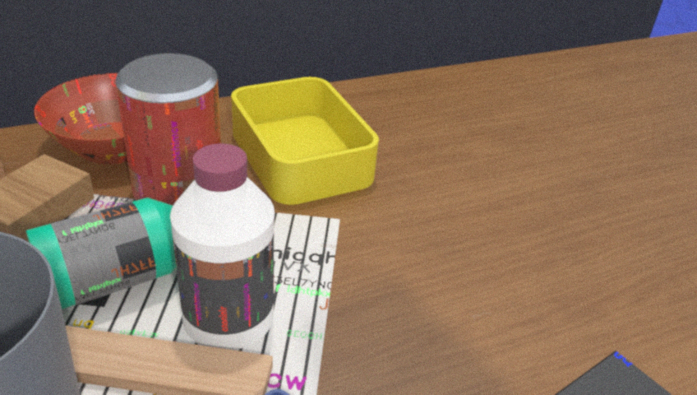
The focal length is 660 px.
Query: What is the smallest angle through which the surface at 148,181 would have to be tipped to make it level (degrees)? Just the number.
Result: 90
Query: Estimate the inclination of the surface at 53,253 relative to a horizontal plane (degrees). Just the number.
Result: 31
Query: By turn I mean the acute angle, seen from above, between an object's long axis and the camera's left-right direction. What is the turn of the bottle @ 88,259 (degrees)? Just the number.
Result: 31
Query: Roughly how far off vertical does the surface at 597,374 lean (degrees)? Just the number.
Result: 90
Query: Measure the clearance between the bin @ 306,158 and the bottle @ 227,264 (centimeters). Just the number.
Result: 10
